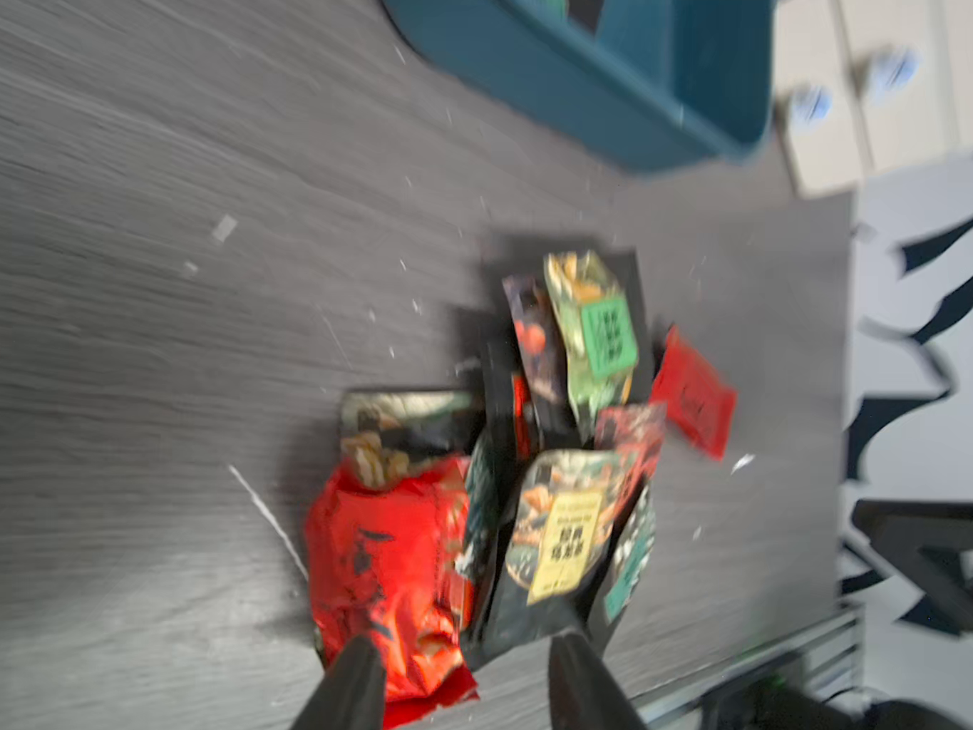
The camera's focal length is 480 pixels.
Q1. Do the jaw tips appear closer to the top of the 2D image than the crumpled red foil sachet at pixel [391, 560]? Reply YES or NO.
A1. NO.

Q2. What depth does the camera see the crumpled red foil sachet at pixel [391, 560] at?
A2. That's 5.9 inches.

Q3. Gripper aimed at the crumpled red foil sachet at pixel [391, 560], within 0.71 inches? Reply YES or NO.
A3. NO.

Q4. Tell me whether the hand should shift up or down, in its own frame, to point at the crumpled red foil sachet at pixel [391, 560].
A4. You'd move down.

